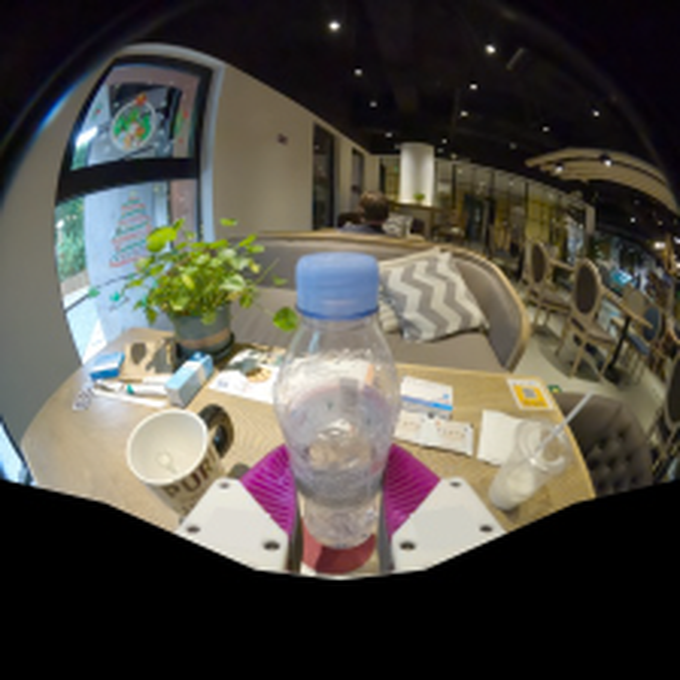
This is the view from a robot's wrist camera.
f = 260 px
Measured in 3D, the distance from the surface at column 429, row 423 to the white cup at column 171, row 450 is 14.2 in.
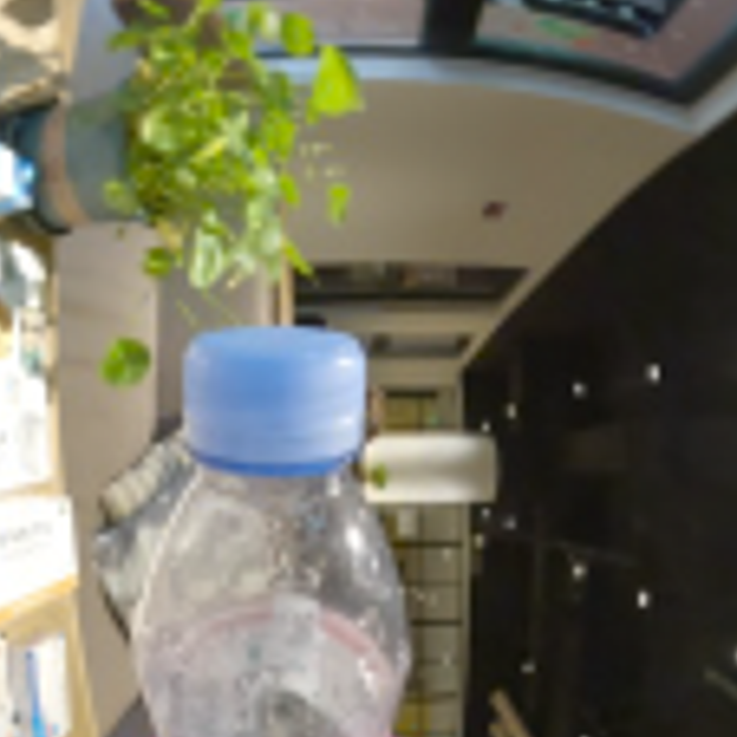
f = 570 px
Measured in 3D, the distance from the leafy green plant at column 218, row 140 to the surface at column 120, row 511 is 35.2 in.
